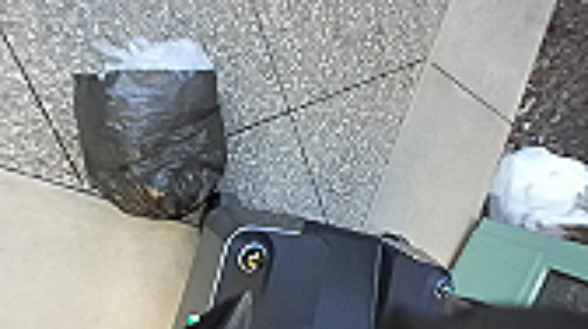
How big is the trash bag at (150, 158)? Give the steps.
Real size ≈ 28.7 cm
Opposite edges: (150, 71), (150, 215)
Size in pixels = 215 - 71 = 144 px
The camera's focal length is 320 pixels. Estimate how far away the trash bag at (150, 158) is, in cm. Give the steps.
Distance = focal length · real size / size in pixels = 320 · 28.7 / 144 = 63.8 cm
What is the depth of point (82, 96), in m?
0.62
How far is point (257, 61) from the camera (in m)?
0.84
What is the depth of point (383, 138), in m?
1.04
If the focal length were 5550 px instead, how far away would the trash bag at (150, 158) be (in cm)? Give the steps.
Distance = focal length · real size / size in pixels = 5550 · 28.7 / 144 = 1106.1 cm
